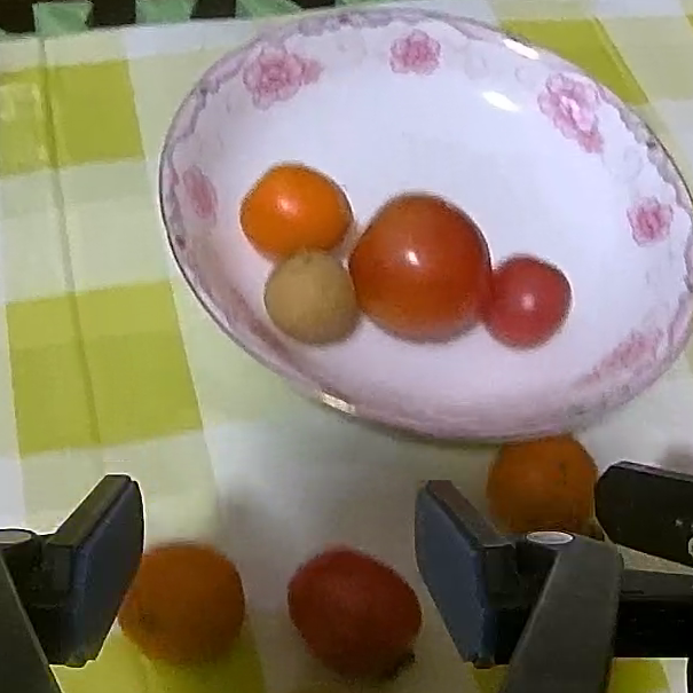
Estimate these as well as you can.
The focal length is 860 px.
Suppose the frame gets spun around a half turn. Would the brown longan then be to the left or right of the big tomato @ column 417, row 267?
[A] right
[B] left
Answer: A
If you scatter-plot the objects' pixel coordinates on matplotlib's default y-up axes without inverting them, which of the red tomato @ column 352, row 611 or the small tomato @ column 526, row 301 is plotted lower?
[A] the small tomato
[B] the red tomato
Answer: A
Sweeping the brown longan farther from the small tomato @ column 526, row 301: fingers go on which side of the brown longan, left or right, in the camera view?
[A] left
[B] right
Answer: B
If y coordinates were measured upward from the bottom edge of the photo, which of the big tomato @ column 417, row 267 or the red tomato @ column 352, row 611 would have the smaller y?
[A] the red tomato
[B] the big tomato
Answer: A
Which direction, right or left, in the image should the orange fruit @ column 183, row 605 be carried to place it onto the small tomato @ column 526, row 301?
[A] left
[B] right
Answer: B
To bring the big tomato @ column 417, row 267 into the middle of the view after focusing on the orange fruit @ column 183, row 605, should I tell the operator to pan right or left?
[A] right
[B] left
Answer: A
